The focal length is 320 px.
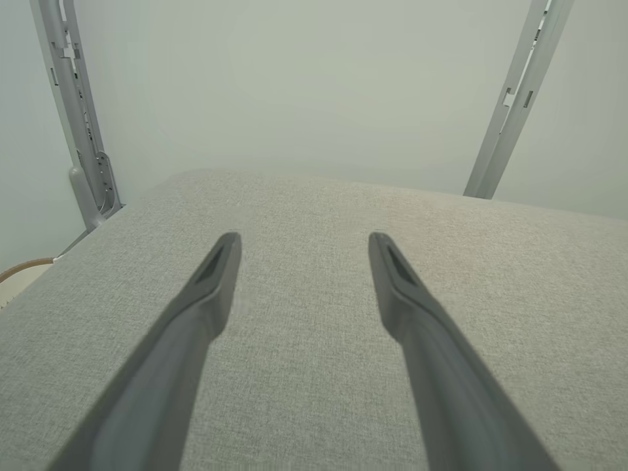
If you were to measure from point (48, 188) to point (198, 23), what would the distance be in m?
0.48

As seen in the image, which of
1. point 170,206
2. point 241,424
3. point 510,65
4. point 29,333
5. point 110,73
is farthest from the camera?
point 110,73

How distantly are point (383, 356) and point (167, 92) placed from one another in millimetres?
768

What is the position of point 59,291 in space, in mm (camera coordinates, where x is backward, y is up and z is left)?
(-268, -51, 229)

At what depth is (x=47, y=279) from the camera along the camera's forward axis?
0.29 meters

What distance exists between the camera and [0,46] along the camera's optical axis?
0.48 m

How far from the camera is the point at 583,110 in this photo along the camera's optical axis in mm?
680

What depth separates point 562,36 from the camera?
0.61m

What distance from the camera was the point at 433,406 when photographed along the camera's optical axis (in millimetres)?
64

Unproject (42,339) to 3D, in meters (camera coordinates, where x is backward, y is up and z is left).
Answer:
(-0.225, -0.080, 0.207)

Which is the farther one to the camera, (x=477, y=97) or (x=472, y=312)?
(x=477, y=97)

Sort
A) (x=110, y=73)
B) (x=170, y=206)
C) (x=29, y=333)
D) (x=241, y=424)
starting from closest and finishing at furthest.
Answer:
(x=241, y=424), (x=29, y=333), (x=170, y=206), (x=110, y=73)

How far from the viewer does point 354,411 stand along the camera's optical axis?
0.21m

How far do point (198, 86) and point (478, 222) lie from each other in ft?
2.16

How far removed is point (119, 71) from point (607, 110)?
3.601 feet

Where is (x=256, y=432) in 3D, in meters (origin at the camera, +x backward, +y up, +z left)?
(-0.194, -0.121, 0.035)

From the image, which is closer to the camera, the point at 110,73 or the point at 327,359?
the point at 327,359

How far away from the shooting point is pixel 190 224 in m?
0.36

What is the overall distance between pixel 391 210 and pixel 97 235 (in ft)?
1.18

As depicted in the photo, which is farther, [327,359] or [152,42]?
[152,42]

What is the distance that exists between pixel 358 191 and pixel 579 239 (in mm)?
284

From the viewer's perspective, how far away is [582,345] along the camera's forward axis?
26.2 cm

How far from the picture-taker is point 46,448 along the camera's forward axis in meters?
0.17
